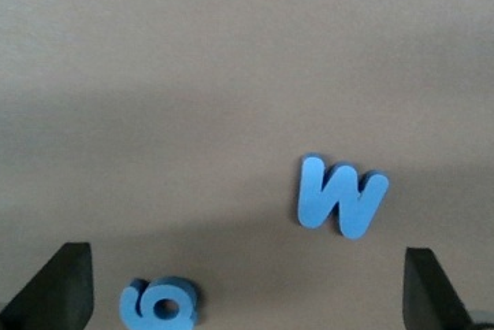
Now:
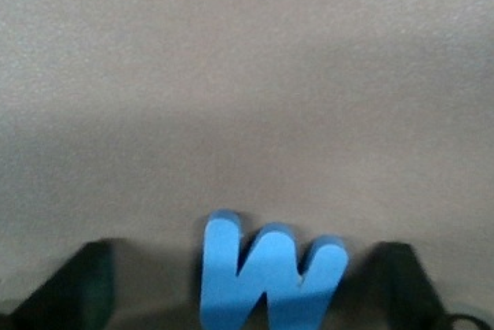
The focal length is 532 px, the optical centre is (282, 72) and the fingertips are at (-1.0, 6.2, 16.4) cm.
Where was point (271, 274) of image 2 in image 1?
[342, 191]
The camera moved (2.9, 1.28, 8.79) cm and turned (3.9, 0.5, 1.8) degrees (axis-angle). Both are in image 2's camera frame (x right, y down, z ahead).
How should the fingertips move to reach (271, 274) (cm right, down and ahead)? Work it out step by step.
In image 1: (342, 191)
Lens distortion: small
With the camera's turn undone = (342, 191) rotated by (-3.9, -0.5, -1.8) degrees = (343, 228)
Disparity in x = 343 - 271 = 72 px
Pixels from centre = 343 - 282 = 61 px
Depth = (focal length * move right - pixels from centre * move ahead) / disparity = (532 * 2.9 - 61 * 8.79) / 72 = (1542.8 - 536.19) / 72 = 1006.61 / 72 = 14.0 cm
Right of the camera = (x - centre x) * depth / focal length = (271 - 282) * 14.0 / 532 = -0.3 cm
Down from the camera = (y - centre y) * depth / focal length = (274 - 72) * 14.0 / 532 = 5.3 cm
From the fingertips = (right, down, depth) - fingertips = (-0.3, 5.3, 14.0) - (-1.0, 6.2, 16.4) = (0.7, -0.9, -2.4) cm
Between the fingers? maybe
